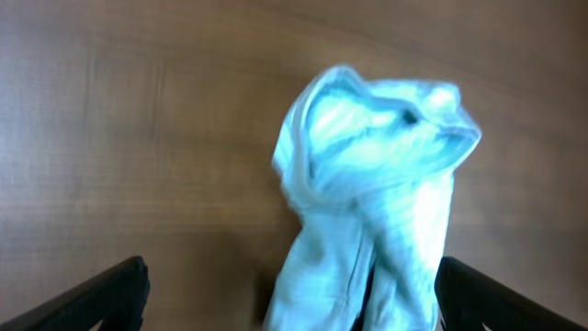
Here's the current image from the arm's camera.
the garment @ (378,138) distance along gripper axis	163 mm
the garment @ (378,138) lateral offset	71 mm right
